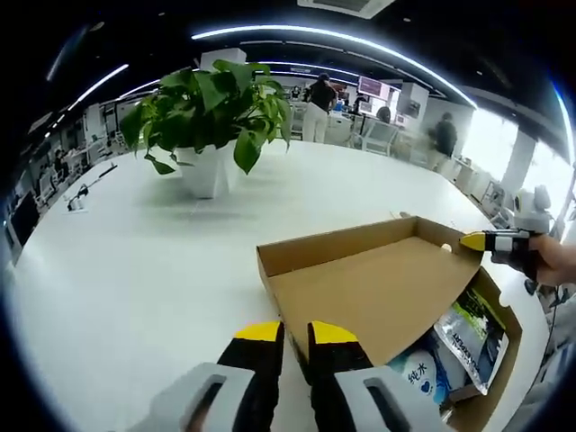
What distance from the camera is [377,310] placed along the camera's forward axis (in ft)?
0.497

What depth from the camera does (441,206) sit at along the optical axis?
0.522 m

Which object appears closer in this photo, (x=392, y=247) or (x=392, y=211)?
(x=392, y=247)

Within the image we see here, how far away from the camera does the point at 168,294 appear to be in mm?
207

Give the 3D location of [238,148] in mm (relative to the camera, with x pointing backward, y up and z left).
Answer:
(-255, 130, 89)

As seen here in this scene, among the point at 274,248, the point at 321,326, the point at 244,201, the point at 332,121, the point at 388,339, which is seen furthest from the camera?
the point at 332,121

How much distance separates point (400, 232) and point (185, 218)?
0.395 meters

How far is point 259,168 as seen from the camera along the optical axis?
526 millimetres

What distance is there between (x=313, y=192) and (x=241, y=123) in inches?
9.24

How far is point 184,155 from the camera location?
0.281m

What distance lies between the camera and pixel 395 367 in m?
0.139

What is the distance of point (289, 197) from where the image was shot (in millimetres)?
418

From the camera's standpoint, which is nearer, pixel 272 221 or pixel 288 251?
pixel 288 251

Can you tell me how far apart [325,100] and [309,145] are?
72.57 inches

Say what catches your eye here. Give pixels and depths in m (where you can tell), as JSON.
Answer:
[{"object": "leafy potted plant", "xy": [211, 117], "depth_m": 0.234}, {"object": "brown cardboard shoe box", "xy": [511, 346]}]

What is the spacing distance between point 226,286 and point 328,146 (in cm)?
79.5

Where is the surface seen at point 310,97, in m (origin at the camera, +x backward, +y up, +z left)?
(-2.001, 1.790, -0.172)

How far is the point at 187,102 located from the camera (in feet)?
0.673
